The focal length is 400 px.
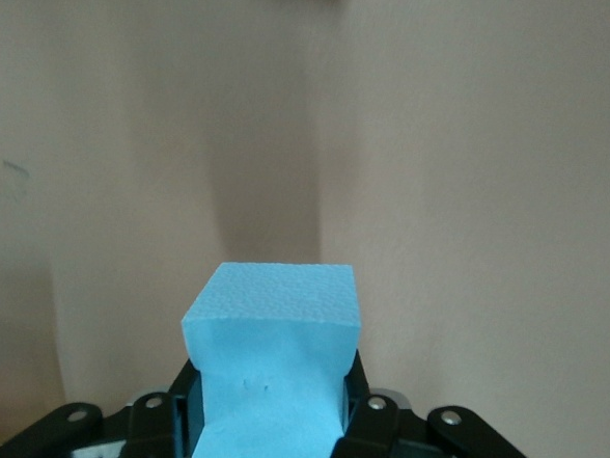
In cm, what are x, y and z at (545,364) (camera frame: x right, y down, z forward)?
(16.3, 9.2, 27.3)

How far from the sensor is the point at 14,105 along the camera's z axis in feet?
0.884

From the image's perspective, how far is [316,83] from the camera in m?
0.252

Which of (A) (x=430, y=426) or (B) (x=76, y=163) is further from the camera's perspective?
(B) (x=76, y=163)

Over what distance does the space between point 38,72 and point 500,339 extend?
1.174 ft

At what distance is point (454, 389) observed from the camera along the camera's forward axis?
28.1 cm

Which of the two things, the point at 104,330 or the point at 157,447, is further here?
the point at 104,330

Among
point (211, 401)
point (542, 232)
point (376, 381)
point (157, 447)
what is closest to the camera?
point (157, 447)

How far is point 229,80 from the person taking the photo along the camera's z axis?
25.6 centimetres

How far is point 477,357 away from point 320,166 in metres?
0.169

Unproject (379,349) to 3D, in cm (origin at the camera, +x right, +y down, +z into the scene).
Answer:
(5.2, 8.4, 28.0)

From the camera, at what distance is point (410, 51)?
0.244 meters

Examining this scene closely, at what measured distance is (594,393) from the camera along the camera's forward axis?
27.3 centimetres

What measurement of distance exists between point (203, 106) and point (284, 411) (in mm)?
197

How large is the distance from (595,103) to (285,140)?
18.9 cm

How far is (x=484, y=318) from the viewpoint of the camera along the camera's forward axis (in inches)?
10.64

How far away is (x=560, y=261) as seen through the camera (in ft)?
0.852

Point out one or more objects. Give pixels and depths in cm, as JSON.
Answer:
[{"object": "light blue block", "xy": [273, 351], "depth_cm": 13.2}]
